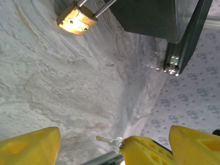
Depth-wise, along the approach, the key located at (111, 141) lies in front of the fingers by 3.3 centimeters.
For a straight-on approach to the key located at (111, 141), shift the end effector 0.1 centimeters to the left and 4.6 centimeters down.
